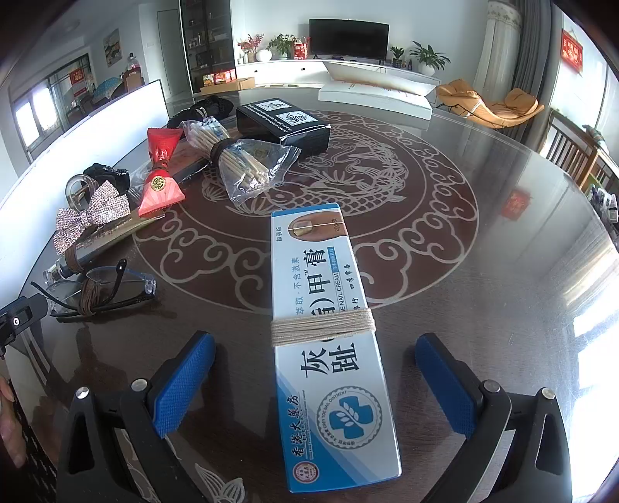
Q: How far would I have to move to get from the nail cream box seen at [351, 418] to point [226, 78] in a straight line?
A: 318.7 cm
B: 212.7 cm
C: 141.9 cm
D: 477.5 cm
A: A: 318.7 cm
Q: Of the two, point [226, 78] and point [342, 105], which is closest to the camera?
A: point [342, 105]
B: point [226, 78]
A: A: point [342, 105]
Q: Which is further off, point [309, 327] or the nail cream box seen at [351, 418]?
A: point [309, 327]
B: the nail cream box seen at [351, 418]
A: A: point [309, 327]
